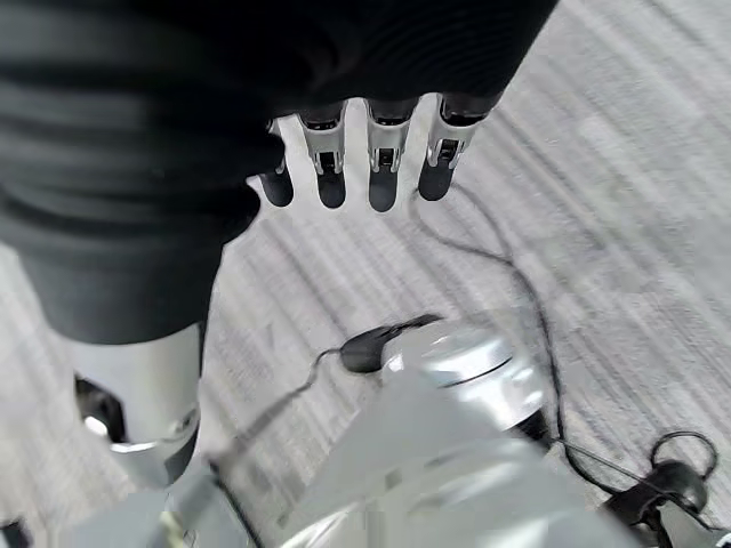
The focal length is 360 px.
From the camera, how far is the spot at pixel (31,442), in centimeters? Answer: 76.1
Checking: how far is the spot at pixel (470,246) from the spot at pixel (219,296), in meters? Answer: 0.441
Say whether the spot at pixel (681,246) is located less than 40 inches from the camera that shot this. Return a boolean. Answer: true
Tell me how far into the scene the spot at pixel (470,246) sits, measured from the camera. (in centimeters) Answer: 55.5
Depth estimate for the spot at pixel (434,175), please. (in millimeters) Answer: 161
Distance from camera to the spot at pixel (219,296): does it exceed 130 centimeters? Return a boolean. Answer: false
